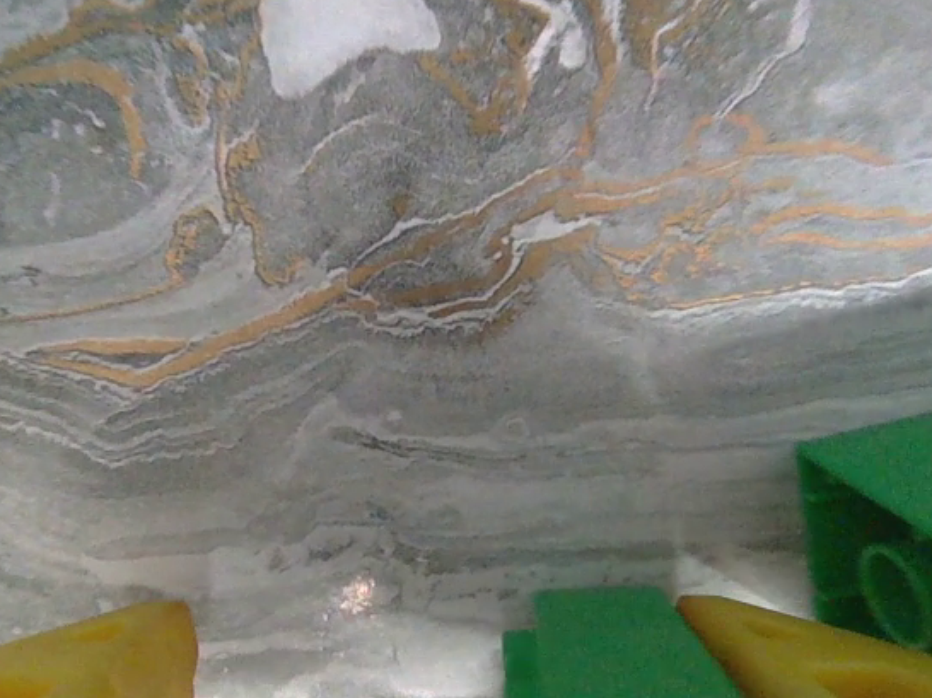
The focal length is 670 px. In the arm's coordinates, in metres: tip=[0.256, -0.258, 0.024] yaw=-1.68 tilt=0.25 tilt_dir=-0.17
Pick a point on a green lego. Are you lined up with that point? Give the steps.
Green lego: at (617, 693)
Going straight down, the gripper lands at: (428, 607)
Offset right in the image: about 0.020 m
Offset up in the image: about 0.006 m, after correcting for the viewing angle (in raw pixels, the point is below the landing spot)
Image right, in the arm's axes = (cos(yaw), sin(yaw)) = (cos(-1.68), sin(-1.68)) = (-0.109, -0.994)
Image up, in the arm's axes = (-sin(yaw), cos(yaw)) = (0.994, -0.109)
Move = offset right * image right + offset up * image up = 0.020 * (-0.109, -0.994) + 0.006 * (0.994, -0.109) = (0.004, -0.021) m
Goal = tip + move = (0.256, -0.258) + (0.004, -0.021) = (0.260, -0.279) m
Distance to move = sqrt(0.004^2 + (-0.021)^2) = 0.021 m
Lined up (within 0.02 m)? 0.021 >= 0.02, so no
